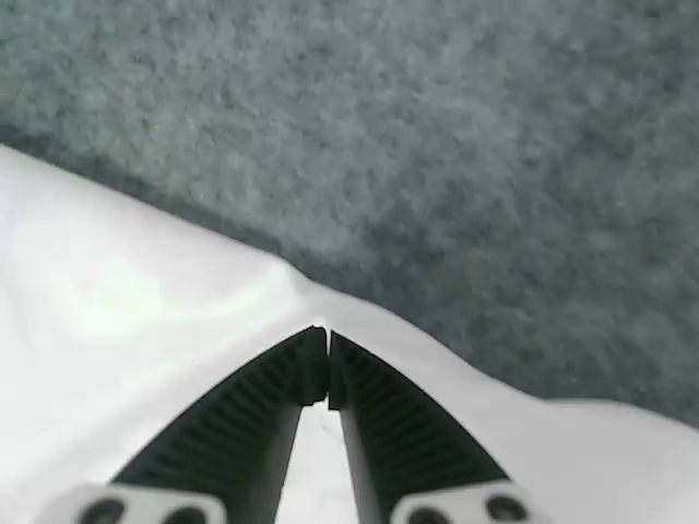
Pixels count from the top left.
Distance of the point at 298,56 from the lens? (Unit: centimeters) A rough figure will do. 12 centimeters
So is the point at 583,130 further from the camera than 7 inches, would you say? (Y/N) N
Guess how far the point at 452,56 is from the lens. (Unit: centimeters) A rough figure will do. 12 centimeters
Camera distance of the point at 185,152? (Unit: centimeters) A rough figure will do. 13 centimeters
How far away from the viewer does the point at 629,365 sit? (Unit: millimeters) 151 millimeters
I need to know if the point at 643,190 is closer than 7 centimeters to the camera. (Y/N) N
